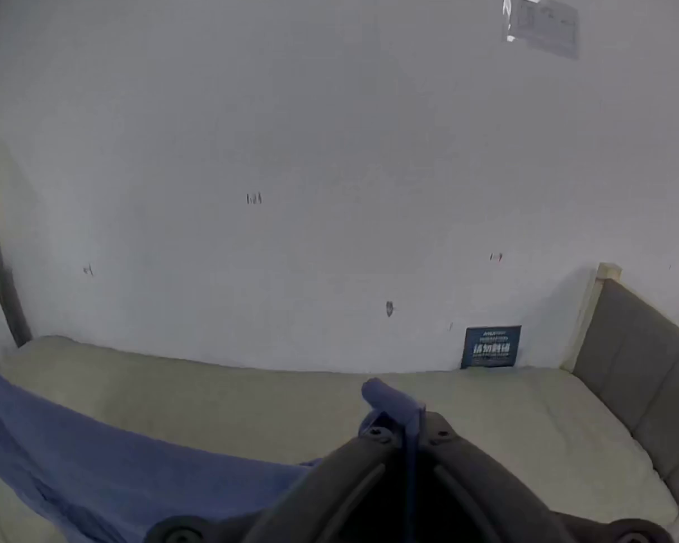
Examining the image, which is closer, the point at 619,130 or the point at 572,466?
the point at 572,466

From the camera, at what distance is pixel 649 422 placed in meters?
0.403

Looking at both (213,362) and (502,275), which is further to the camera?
(213,362)

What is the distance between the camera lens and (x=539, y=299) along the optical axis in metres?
0.772

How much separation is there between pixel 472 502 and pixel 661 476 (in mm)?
754

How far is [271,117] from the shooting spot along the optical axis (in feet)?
2.198

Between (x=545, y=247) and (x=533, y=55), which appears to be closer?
(x=533, y=55)

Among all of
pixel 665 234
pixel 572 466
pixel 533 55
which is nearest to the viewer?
pixel 572 466

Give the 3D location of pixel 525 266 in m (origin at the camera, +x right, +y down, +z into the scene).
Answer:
(0.488, -0.015, 0.741)

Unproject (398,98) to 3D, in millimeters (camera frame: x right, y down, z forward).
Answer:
(113, -384, 630)

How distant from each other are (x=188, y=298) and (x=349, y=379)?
50.7 centimetres

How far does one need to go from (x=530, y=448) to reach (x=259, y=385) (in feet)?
2.253

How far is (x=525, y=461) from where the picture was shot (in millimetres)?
499

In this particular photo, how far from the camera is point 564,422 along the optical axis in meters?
0.564

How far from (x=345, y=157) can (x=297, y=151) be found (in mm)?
111

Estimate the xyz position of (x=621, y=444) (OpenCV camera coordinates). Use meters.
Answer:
(0.594, 0.397, 0.435)

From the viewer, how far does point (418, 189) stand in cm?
70.1

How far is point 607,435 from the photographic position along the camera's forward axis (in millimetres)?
477

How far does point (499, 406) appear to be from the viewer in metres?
0.677

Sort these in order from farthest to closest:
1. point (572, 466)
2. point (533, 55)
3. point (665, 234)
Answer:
point (665, 234) → point (533, 55) → point (572, 466)

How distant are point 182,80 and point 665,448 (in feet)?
4.506

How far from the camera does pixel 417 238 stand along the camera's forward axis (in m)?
0.745

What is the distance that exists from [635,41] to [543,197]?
1.936 ft
